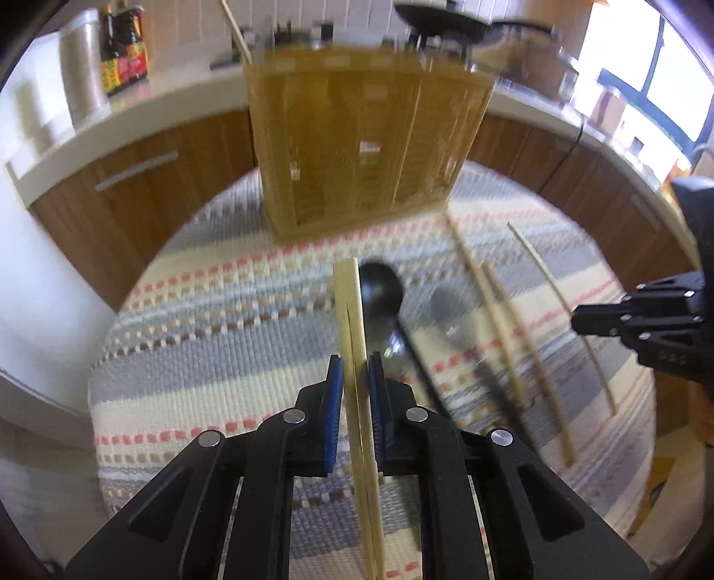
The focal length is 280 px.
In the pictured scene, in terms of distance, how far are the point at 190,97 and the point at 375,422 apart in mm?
360

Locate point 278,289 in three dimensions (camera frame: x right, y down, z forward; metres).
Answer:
(-0.058, -0.004, 0.196)

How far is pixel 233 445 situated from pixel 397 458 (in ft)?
0.163

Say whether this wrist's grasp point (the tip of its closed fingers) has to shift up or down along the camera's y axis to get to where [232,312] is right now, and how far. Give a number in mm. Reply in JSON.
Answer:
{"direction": "up", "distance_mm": 22}

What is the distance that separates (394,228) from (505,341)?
0.445 ft

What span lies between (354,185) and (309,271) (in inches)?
2.89

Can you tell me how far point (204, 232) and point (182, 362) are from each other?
0.122 metres

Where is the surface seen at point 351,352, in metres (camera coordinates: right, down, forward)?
(-0.003, 0.026, 0.123)

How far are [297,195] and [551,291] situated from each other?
0.248 m

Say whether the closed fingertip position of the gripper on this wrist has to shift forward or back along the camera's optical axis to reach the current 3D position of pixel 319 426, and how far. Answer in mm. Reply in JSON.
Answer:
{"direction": "back", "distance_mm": 51}

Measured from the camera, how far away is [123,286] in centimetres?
39.5

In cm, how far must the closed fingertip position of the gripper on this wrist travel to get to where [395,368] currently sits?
5.0

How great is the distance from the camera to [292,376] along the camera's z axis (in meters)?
0.165

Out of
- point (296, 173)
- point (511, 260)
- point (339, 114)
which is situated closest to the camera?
point (339, 114)

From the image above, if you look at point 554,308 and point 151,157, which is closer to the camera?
point 554,308

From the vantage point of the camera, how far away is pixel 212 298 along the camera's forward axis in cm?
18.6

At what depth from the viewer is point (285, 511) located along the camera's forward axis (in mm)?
48

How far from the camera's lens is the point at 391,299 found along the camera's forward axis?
19.0cm

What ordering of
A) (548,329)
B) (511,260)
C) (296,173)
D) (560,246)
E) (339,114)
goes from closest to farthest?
(339,114) < (296,173) < (548,329) < (511,260) < (560,246)

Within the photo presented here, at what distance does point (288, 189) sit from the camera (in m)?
0.171

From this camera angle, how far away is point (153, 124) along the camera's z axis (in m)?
0.211

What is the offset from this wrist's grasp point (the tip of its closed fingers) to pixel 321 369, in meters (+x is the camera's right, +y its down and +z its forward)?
(-0.023, 0.012, 0.038)

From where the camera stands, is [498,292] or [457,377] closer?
[457,377]

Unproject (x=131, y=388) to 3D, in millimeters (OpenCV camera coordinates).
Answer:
(-165, 68, 141)

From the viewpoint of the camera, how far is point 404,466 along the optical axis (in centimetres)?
6.8

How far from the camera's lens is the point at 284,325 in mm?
182

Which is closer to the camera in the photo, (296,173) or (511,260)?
(296,173)
